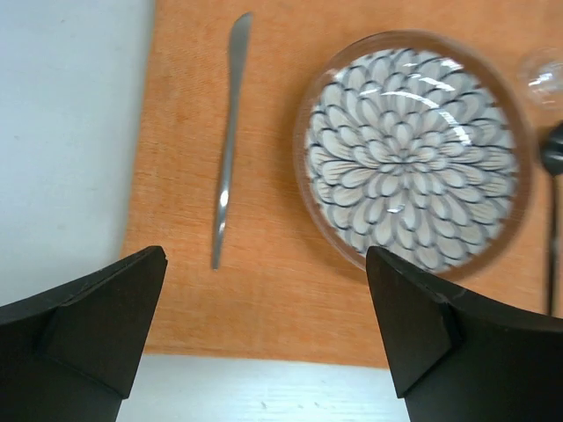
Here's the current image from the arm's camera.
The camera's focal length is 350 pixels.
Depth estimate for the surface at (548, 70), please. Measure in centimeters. Roughly 33 centimeters.
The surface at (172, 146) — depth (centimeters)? Roughly 25 centimeters.
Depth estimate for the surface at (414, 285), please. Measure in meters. Roughly 0.10 meters.
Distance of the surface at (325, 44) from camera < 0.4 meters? Yep.
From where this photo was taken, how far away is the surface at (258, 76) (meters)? Roughly 0.28 meters.
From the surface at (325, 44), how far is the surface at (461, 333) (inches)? Roughly 11 inches.
